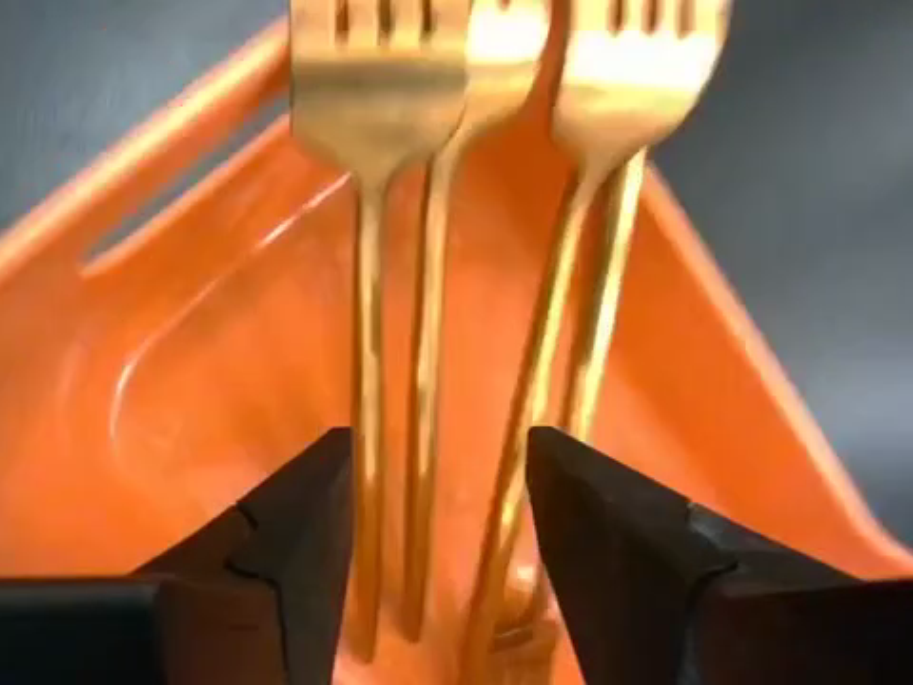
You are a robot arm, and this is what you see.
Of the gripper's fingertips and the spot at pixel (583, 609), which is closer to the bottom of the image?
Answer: The spot at pixel (583, 609)
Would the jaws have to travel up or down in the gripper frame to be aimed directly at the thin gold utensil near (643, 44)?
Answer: Up
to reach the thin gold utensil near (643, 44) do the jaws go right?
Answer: Yes
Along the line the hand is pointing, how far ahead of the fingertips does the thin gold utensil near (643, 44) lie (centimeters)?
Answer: Roughly 1 cm
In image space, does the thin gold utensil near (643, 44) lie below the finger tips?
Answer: No
